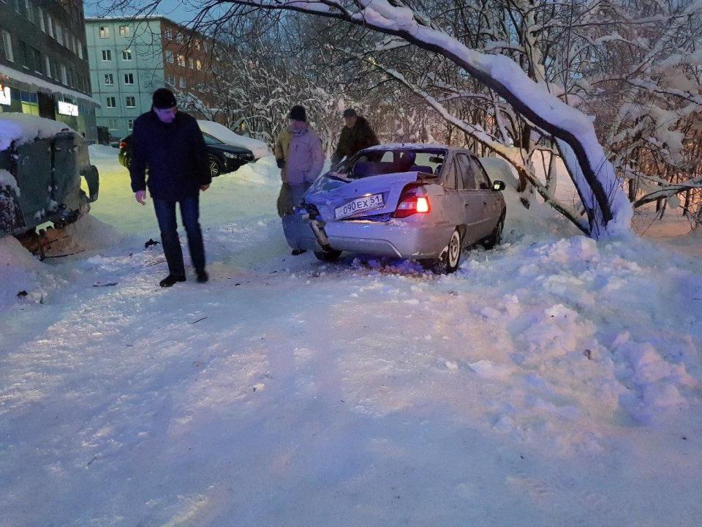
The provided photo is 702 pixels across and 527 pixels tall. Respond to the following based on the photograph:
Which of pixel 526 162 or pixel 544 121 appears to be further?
pixel 526 162

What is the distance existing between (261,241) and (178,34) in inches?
113

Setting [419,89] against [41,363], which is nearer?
[41,363]

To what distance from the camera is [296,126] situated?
6.70m

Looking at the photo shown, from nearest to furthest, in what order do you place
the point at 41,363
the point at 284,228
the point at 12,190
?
the point at 41,363
the point at 12,190
the point at 284,228

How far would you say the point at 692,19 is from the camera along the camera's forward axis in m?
7.83

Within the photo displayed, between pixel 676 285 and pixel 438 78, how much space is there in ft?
24.7

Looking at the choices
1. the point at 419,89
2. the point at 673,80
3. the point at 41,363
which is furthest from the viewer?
the point at 419,89

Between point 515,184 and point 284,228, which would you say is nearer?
point 284,228

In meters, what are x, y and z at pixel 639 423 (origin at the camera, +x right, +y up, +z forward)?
(1.52, -0.84, 2.77)

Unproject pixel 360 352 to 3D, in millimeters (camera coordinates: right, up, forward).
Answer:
(61, -549, 3250)

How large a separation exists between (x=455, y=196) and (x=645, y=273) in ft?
6.56

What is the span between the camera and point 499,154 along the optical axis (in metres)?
8.30

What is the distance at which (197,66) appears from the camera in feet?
37.4

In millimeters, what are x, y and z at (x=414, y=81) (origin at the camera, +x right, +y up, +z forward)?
(1297, 3685, 10656)

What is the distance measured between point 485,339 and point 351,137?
5059 millimetres

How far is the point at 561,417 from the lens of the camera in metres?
2.66

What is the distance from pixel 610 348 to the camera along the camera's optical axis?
352 centimetres

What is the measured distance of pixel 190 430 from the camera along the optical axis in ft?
8.43

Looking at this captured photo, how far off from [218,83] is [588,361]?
29.2m

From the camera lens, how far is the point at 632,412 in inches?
113

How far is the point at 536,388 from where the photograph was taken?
2.93 metres

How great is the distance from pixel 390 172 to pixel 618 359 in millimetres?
3337
